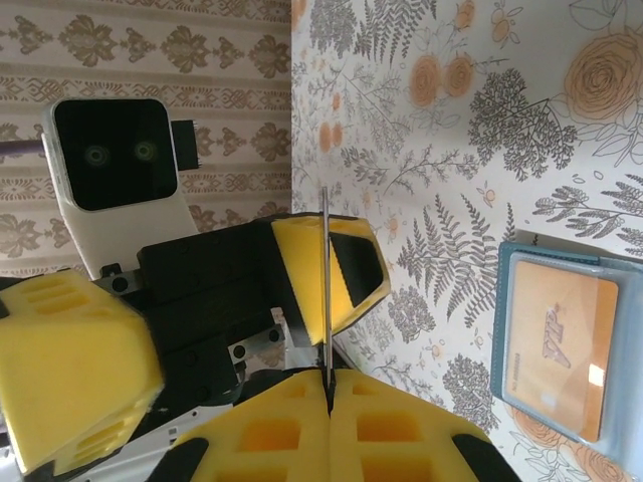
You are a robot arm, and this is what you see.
Prompt: Now determine: the surface at column 600, row 119 or the surface at column 341, row 288, which is farther from the camera?
Response: surface at column 600, row 119

Prompt: At what distance from the camera does the surface at column 308, row 191 appear (centimetres)? Just the number.
Response: 59.2

Prompt: Can you tell me whether the surface at column 566, row 165 or the surface at column 149, row 183 is closer to the camera?
Response: surface at column 149, row 183

Prompt: Give the depth of the surface at column 352, row 48 relative to the camera. Give it in centimetres. Just the number.
Response: 42.5

Prompt: The surface at column 623, row 268 is how far from the camera (centimetres)? Just the number.
Response: 18.3

Prompt: Using depth, how far is the surface at column 341, row 288 from the surface at column 566, row 165 (centimetres)? Just the number.
Response: 15.3

Prompt: How distant is the surface at column 623, row 268 from the surface at column 352, row 48 (centimetres)? Just the number.
Response: 34.6

